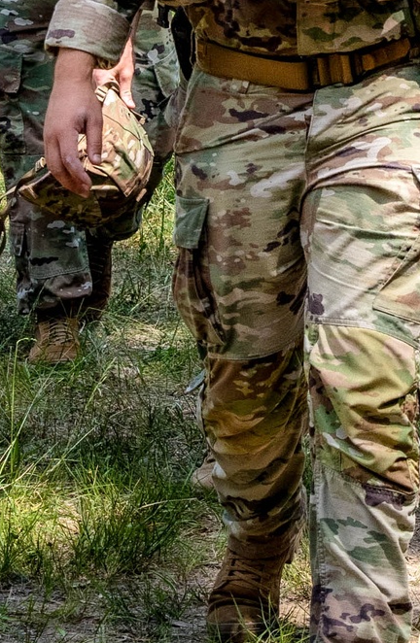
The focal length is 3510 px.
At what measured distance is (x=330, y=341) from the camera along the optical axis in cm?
591

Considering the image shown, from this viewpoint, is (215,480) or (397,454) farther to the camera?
(215,480)

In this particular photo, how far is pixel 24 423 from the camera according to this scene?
335 inches

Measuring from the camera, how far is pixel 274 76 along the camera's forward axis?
6.46m

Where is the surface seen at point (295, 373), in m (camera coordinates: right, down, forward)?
(0.16, 0.10, 6.67)

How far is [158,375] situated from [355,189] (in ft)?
13.4

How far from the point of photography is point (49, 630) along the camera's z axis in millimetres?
7119

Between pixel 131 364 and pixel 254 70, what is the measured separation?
394 centimetres

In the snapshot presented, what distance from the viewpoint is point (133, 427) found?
29.9 ft

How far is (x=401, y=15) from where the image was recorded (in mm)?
6296

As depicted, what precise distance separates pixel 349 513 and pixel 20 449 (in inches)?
109

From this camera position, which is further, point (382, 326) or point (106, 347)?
point (106, 347)

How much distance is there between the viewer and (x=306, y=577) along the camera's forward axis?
7.62m

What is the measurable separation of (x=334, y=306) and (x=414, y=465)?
30 cm

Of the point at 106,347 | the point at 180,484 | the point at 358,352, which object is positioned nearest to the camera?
the point at 358,352

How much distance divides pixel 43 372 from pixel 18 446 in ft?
4.35

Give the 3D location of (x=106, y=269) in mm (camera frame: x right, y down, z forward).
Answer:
(-326, -164, 11037)

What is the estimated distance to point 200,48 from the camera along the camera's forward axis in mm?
6673

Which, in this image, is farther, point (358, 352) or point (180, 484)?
point (180, 484)

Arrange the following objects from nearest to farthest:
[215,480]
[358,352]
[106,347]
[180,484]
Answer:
1. [358,352]
2. [215,480]
3. [180,484]
4. [106,347]

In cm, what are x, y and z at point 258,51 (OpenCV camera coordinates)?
(9, -50, 645)

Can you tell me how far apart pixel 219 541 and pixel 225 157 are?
5.84 ft

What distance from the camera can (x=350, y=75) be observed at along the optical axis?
20.7 feet
